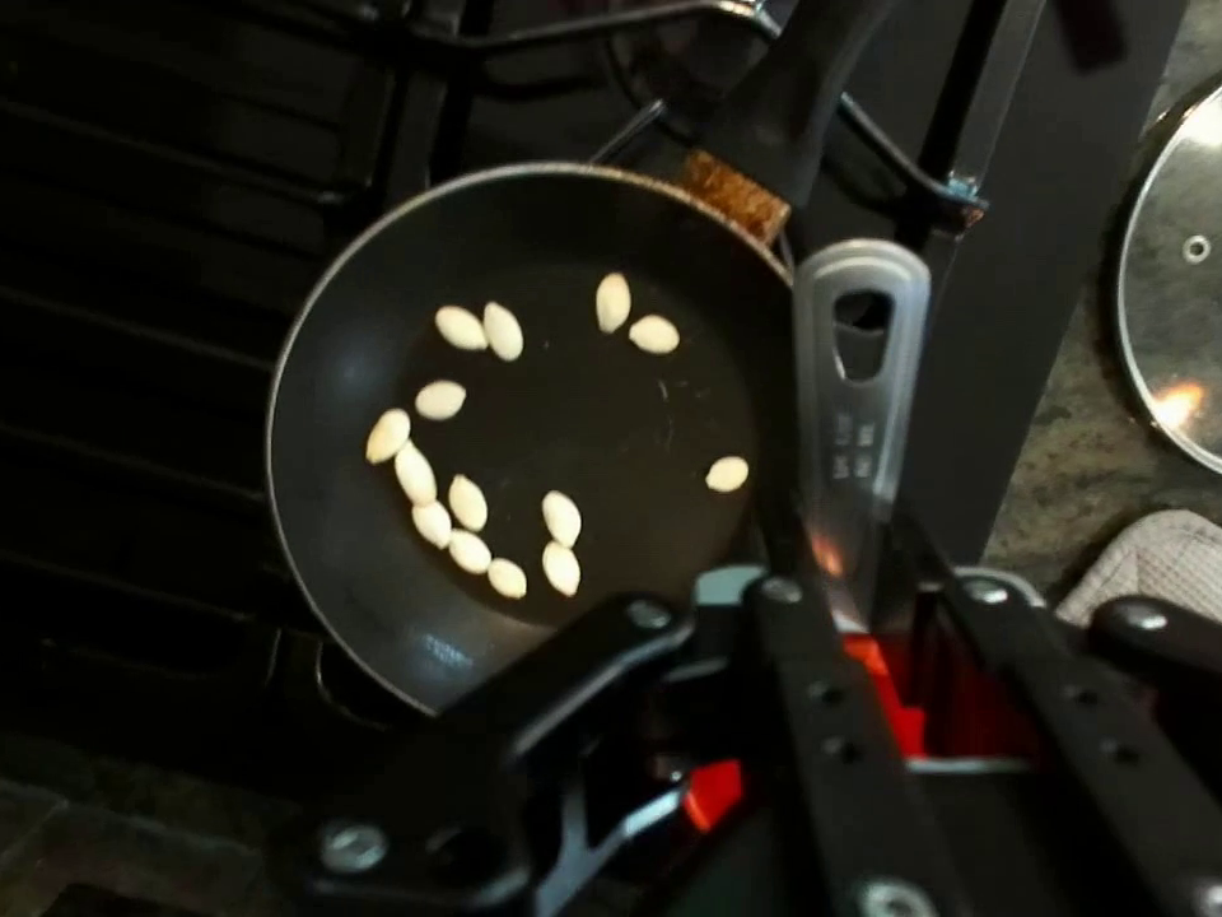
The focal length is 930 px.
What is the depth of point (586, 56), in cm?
36.0
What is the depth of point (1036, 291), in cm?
39.2
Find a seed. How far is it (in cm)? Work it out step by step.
Location: (391, 431)
Endpoints: (369, 462), (405, 412)
Apparent size = √((405 − 369)² + (462 − 412)²) = 62 px
Physical size ≈ 2.4 cm
Depth = focal length × physical size / apparent size = 930 × 2.4 / 62 = 36.0 cm
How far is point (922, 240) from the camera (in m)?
0.355
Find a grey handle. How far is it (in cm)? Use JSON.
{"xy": [849, 409], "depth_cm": 15.0}
